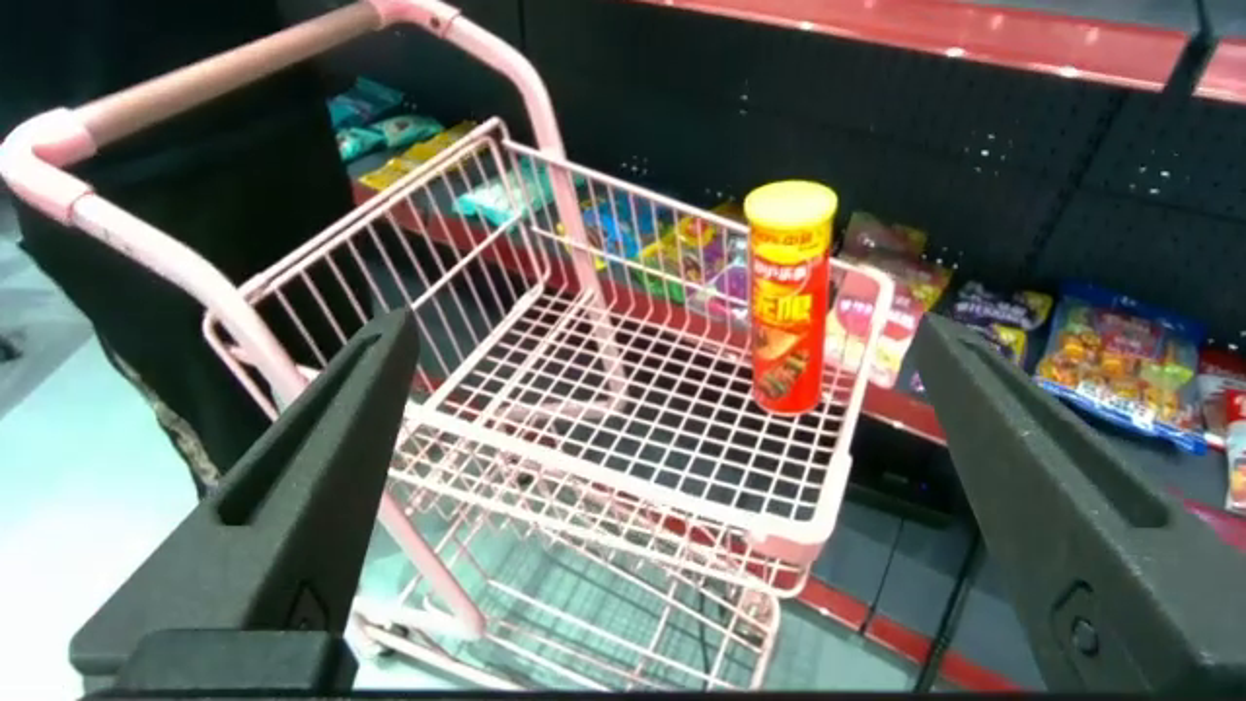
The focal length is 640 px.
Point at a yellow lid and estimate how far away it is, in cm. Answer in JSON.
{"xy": [789, 203], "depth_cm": 50.2}
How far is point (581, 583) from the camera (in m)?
1.081
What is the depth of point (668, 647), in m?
0.996
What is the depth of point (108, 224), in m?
0.396
